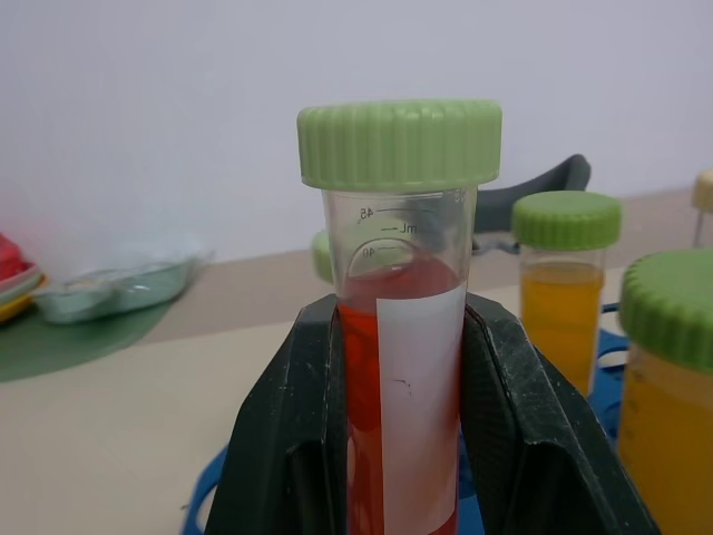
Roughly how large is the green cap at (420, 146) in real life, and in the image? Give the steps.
Physical span ≈ 3.2 cm
Edge pixels: (299, 146), (499, 146)
Span in pixels = 499 - 299 = 200 px
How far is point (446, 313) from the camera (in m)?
0.076
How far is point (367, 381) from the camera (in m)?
0.081
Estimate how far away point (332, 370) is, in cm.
7.0
